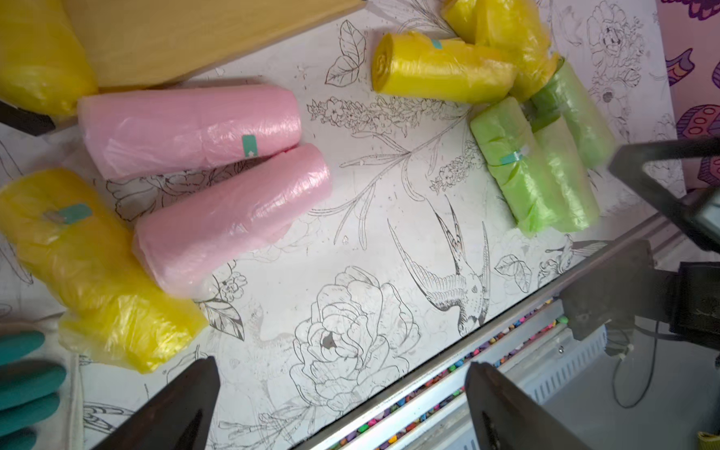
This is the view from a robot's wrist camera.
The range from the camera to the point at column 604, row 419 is 17.1 in.
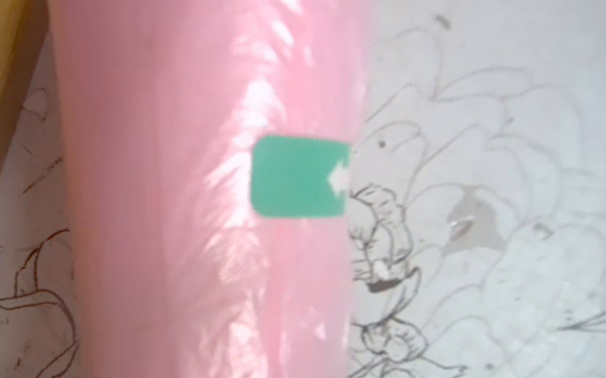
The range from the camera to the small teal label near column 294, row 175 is 2.9 in.
